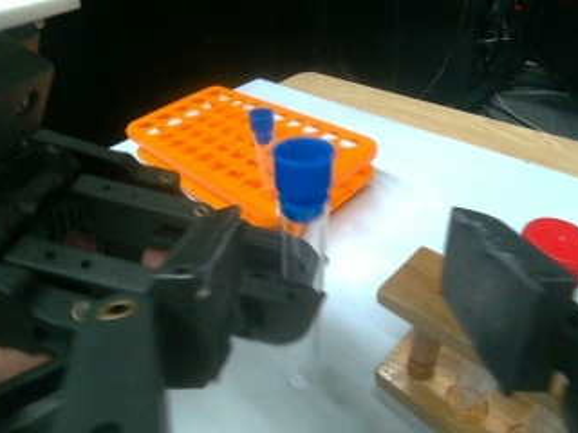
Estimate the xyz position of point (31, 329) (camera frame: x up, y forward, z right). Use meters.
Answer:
(-0.028, 0.100, -0.064)

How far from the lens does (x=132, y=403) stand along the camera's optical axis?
0.048m

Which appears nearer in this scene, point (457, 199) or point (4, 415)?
point (4, 415)

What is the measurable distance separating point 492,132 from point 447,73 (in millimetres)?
1174

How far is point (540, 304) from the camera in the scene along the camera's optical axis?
64mm

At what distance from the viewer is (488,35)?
157.6cm

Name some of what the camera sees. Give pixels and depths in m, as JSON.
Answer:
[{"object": "wooden rack", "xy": [428, 359], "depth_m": 0.192}]

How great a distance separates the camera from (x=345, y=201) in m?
0.349

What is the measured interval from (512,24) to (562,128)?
1.764 ft

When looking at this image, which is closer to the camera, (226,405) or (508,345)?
(508,345)

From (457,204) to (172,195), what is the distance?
0.254m

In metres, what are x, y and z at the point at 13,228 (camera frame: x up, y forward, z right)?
(-0.003, 0.118, -0.081)

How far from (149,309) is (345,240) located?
25.6 centimetres

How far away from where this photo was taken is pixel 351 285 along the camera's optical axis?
278 mm

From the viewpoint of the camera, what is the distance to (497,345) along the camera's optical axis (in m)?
0.075

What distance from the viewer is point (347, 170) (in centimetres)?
31.1

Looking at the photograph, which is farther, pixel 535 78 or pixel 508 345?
pixel 535 78

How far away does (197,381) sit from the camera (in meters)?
0.075
